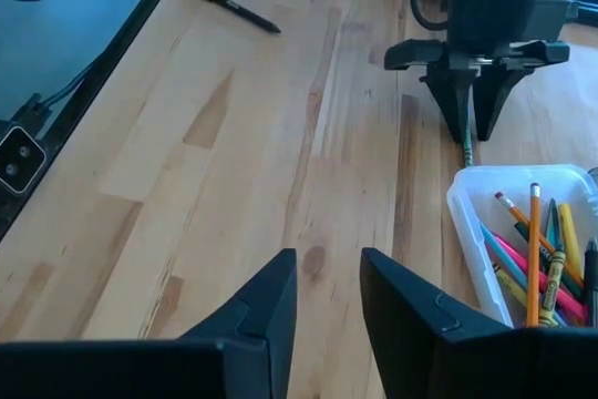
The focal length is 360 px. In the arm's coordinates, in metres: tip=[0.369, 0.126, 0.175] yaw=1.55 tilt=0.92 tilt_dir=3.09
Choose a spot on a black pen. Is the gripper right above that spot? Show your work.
Black pen: at (261, 22)
Going straight down, the gripper lands at: (296, 357)
Error right in the picture ≈ -0.046 m
Error up in the picture ≈ 0.375 m
Picture right, in the arm's axes = (cos(yaw), sin(yaw)) = (cos(1.55), sin(1.55)) = (0.021, 1.000)
Picture up, in the arm's axes = (-sin(yaw), cos(yaw)) = (-1.000, 0.021)
Move = error right × picture right + error up × picture up = -0.046 × (0.021, 1.000) + 0.375 × (-1.000, 0.021) = (-0.376, -0.038) m
New position = tip + move = (0.369, 0.126) + (-0.376, -0.038) = (-0.007, 0.088) m
Length of the move = √((-0.376)² + (-0.038)²) = 0.378 m
Lined up (within 0.02 m)? 0.378 ≥ 0.02, so no
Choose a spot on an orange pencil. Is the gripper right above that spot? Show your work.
Orange pencil: at (505, 201)
Going straight down, the gripper lands at: (296, 357)
Error right in the picture ≈ 0.197 m
Error up in the picture ≈ 0.139 m
Picture right, in the arm's axes = (cos(yaw), sin(yaw)) = (cos(1.55), sin(1.55)) = (0.021, 1.000)
Picture up, in the arm's axes = (-sin(yaw), cos(yaw)) = (-1.000, 0.021)
Move = error right × picture right + error up × picture up = 0.197 × (0.021, 1.000) + 0.139 × (-1.000, 0.021) = (-0.135, 0.200) m
New position = tip + move = (0.369, 0.126) + (-0.135, 0.200) = (0.234, 0.326) m
Length of the move = √((-0.135)² + 0.200²) = 0.241 m
Lined up (within 0.02 m)? 0.241 ≥ 0.02, so no
